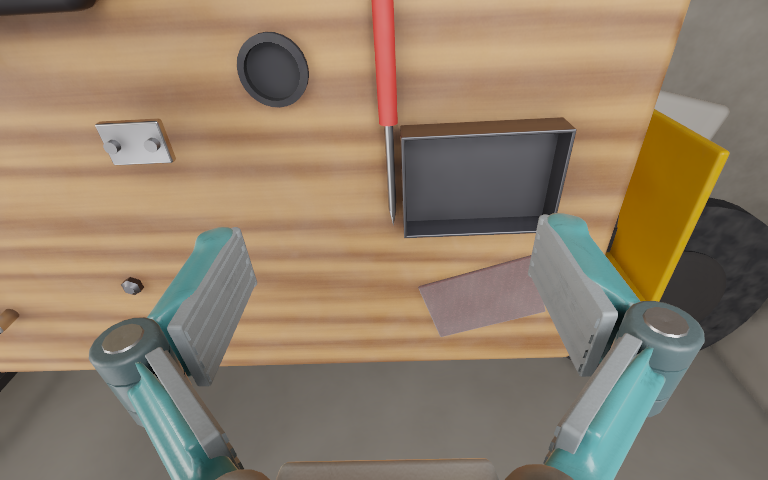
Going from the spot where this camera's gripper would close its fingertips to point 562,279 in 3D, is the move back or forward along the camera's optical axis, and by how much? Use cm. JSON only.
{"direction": "back", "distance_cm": 2.4}

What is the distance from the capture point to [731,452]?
1.311 metres

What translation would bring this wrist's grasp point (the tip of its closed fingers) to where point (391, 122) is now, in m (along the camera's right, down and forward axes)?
(0.004, -0.100, 0.193)

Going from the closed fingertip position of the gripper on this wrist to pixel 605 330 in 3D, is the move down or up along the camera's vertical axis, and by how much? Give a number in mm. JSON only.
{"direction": "down", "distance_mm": 18}

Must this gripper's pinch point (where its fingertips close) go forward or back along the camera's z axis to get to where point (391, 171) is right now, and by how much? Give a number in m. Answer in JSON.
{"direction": "forward", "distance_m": 0.222}

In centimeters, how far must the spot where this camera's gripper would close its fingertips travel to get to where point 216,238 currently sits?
5.5

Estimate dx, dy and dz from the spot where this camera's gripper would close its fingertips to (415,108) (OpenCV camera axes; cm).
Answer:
(2.5, -11.5, 20.1)

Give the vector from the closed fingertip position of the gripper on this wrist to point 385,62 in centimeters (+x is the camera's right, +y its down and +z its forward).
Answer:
(-0.1, -13.8, 16.6)

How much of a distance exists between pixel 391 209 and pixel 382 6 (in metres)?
0.169

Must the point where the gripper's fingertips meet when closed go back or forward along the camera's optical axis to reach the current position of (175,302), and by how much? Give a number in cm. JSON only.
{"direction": "back", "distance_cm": 3.5}

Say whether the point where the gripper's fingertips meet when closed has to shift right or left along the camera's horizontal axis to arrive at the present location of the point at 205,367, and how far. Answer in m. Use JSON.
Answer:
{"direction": "left", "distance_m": 0.049}

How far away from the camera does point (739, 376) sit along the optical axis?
1.516 meters

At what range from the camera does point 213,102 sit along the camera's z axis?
1.103 feet

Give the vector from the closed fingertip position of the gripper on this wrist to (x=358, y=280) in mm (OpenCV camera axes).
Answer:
(-31, 43, 314)

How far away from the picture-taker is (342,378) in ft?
5.326

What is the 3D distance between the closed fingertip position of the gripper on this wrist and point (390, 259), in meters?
0.296

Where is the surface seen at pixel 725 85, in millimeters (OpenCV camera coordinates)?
(918, -415, 1069)

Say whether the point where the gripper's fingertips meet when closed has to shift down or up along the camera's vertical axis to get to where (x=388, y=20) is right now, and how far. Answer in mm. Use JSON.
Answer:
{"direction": "up", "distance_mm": 161}
